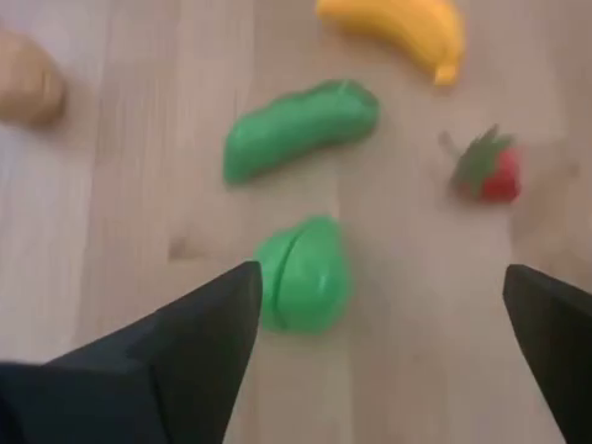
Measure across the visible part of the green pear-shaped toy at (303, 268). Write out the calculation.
Actual size: about 4.8 cm
Endpoints: (300, 225), (308, 332)
Apparent size = sqrt((308 - 300)^2 + (332 - 225)^2) = 107 px
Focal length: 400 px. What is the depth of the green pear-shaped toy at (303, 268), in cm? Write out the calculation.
Depth = focal length * actual size / apparent size = 400 * 4.8 / 107 = 17.9 cm
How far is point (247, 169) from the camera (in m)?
0.216
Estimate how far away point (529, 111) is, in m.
0.242
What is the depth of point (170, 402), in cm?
6.1
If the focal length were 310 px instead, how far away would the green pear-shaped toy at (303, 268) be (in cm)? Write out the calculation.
Depth = focal length * actual size / apparent size = 310 * 4.8 / 107 = 13.9 cm
